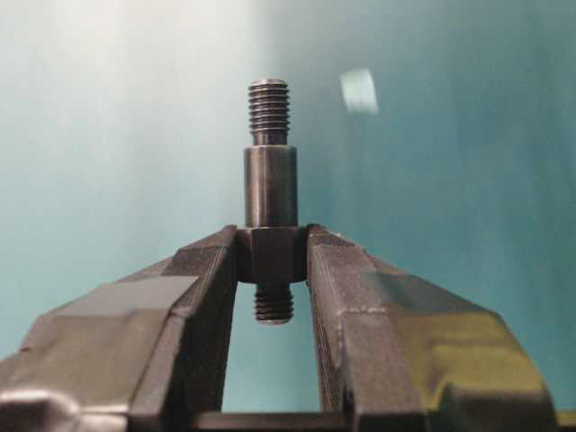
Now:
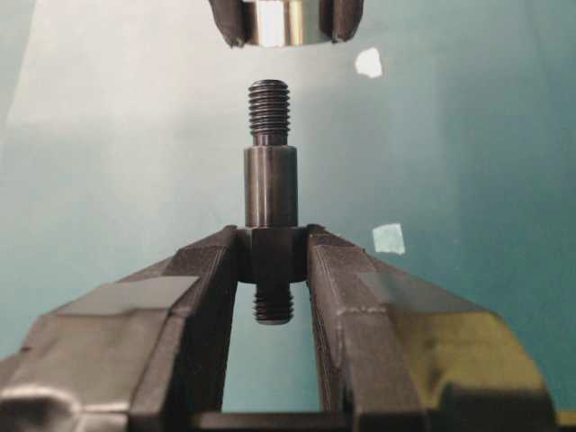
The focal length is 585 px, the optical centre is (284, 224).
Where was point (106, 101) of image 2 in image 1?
out of view
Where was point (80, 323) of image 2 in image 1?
on the gripper
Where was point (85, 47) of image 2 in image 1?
out of view
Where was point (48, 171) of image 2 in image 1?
out of view
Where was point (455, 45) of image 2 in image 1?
out of view
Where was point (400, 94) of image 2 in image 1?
out of view
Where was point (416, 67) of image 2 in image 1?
out of view
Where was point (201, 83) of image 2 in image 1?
out of view
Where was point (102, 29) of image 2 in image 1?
out of view
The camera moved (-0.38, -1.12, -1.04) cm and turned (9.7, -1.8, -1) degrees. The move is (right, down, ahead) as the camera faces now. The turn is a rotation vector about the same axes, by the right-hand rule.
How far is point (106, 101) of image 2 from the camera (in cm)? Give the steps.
Match in image 1: out of view, so can't triangulate
Depth by eye ≈ 28.2 cm
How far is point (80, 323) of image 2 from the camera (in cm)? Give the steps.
Match in image 1: it moves with the camera, so can't triangulate
Depth by eye ≈ 7.6 cm
